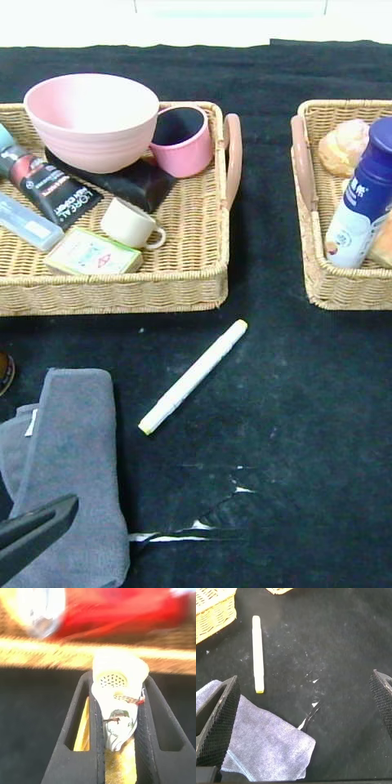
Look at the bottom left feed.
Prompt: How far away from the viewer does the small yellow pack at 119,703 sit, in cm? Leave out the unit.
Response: 10.1

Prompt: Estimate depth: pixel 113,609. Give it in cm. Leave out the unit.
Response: 16.2

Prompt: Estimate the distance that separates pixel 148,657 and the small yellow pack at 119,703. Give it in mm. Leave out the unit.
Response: 106

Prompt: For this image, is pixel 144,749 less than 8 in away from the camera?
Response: yes

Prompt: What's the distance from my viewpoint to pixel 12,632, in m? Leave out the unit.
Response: 0.234

